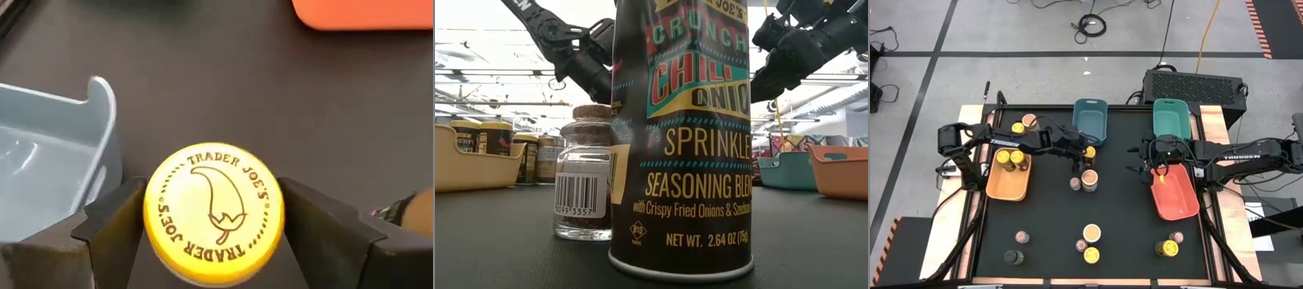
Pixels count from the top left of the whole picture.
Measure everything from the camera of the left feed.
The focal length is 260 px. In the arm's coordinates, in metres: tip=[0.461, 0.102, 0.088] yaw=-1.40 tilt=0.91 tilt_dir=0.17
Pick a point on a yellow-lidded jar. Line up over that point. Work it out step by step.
Yellow-lidded jar: at (214, 213)
Where the gripper would land: (211, 192)
Offset right in the picture ≈ -0.002 m
Offset up in the picture ≈ -0.016 m
Picture right, in the arm's axes = (cos(yaw), sin(yaw)) = (cos(-1.40), sin(-1.40)) = (0.170, -0.985)
Picture up, in the arm's axes = (-sin(yaw), cos(yaw)) = (0.985, 0.170)
Move = offset right × picture right + offset up × picture up = -0.002 × (0.170, -0.985) + (-0.016) × (0.985, 0.170) = (-0.016, -0.001) m
Goal = tip + move = (0.461, 0.102) + (-0.016, -0.001) = (0.445, 0.101) m
Distance to move = √((-0.016)² + (-0.001)²) = 0.016 m
Lined up already (within 0.02 m)? 0.016 < 0.02, so yes
